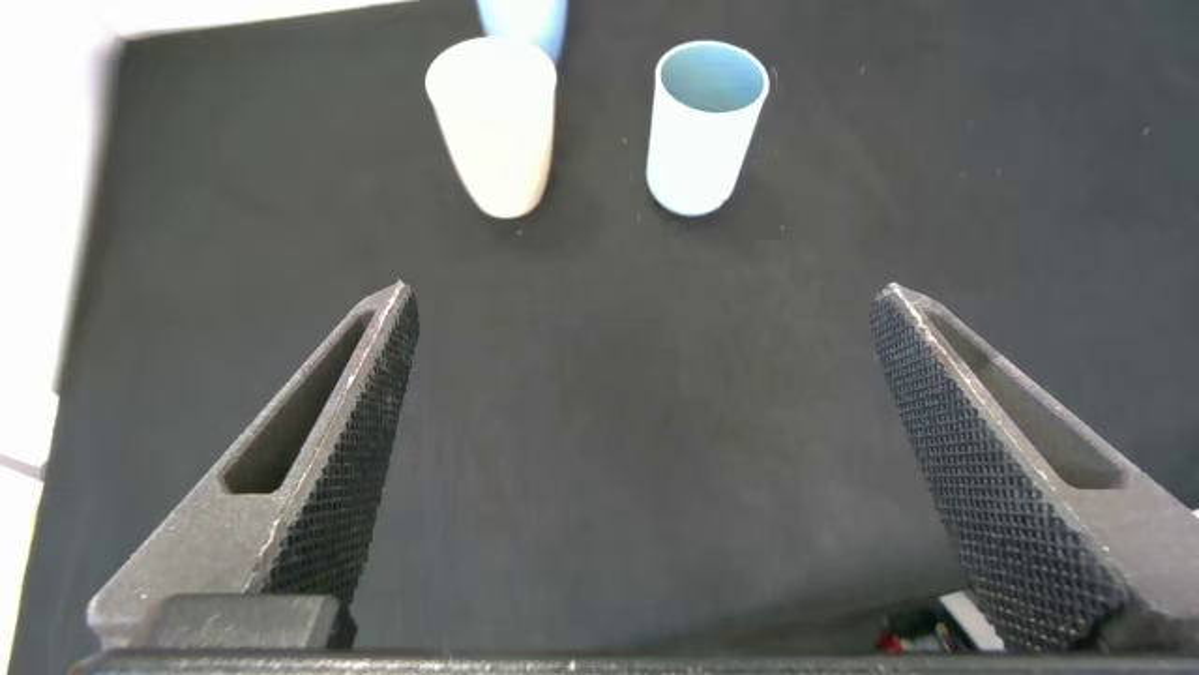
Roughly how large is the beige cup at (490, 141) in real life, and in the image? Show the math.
Real size ~ 11.5 cm
Edges: (490, 38), (490, 214)
Apparent size = 214 - 38 = 176 px
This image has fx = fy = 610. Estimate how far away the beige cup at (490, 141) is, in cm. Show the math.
Distance = focal length * real size / apparent size = 610 * 11.5 / 176 = 39.9 cm
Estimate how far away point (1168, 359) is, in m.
0.39
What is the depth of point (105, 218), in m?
0.45
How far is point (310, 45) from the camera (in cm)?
54.8
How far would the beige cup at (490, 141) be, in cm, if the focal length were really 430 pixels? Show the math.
Distance = focal length * real size / apparent size = 430 * 11.5 / 176 = 28.1 cm
